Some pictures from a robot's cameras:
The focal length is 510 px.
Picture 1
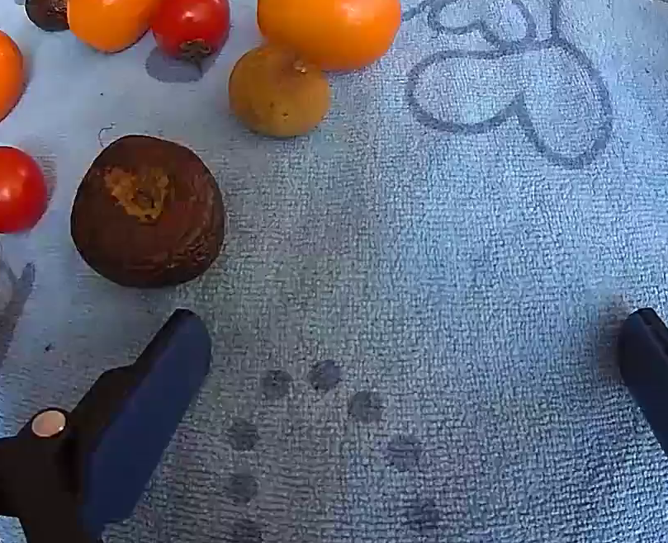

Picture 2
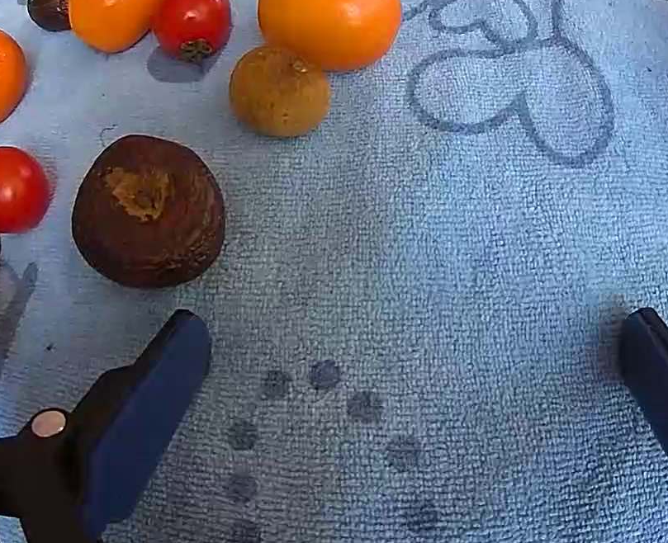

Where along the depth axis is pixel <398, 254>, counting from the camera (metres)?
It's roughly 0.119 m from the lens.

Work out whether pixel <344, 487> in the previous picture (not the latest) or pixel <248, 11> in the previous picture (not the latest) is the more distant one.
Pixel <248, 11> in the previous picture (not the latest) is farther.

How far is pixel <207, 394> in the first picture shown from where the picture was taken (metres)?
Roughly 0.112 m from the viewpoint.

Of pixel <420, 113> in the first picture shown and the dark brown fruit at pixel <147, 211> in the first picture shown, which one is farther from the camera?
Pixel <420, 113> in the first picture shown is further away.

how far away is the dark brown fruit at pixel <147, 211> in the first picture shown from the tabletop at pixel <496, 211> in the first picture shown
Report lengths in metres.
About 0.084 m, straight-line.

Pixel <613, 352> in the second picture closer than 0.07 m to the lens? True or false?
False

